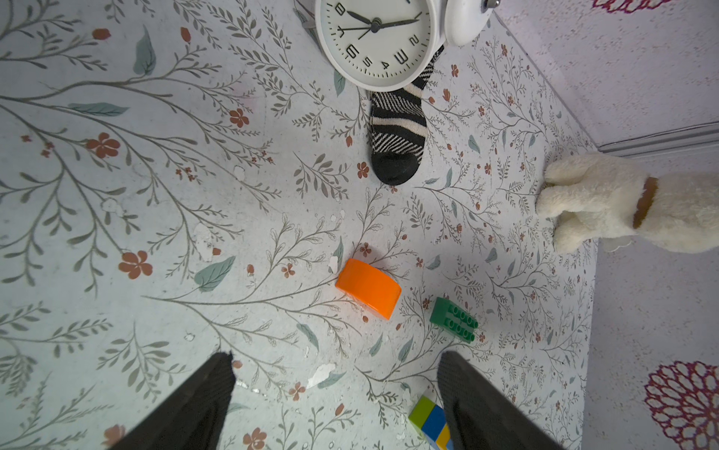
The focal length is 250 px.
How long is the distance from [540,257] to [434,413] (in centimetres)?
34.1

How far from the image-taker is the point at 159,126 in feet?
0.590

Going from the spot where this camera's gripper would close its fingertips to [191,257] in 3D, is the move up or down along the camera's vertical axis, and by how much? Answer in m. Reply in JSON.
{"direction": "up", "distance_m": 0.027}

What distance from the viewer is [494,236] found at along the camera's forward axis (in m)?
0.387

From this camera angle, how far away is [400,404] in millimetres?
289

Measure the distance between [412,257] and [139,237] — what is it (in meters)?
0.259

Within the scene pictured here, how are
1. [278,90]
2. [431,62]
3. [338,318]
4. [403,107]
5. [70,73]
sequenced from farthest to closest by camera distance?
[431,62] → [403,107] → [338,318] → [278,90] → [70,73]

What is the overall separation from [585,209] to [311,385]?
1.675 ft

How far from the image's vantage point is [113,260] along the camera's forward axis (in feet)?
0.547

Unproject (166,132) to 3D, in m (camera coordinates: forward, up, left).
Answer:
(0.182, 0.061, 0.127)

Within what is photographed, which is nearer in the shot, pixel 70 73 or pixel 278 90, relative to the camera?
pixel 70 73

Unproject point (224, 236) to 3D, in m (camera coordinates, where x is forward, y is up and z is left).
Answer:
(0.200, -0.009, 0.094)

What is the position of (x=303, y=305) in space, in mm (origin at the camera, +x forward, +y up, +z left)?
(233, -71, 36)

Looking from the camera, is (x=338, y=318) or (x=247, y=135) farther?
(x=338, y=318)

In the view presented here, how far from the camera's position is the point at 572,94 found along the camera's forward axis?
527mm

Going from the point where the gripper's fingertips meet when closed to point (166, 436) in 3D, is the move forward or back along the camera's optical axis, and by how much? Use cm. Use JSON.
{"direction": "back", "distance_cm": 3.6}

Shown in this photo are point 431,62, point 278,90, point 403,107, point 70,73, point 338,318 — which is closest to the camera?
point 70,73

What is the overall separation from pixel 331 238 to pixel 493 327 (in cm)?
30.9

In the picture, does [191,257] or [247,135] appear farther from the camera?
[247,135]

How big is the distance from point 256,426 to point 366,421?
11.7 centimetres

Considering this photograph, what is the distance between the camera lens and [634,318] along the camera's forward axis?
1.953 ft

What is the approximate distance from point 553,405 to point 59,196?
2.480 ft

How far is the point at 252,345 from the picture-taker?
21.0 cm

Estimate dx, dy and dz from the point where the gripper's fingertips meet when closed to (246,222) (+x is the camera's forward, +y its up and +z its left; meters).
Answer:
(0.113, 0.051, 0.079)

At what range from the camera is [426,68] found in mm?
291

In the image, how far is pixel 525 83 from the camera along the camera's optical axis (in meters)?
0.437

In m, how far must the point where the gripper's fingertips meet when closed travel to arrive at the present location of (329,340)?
0.161
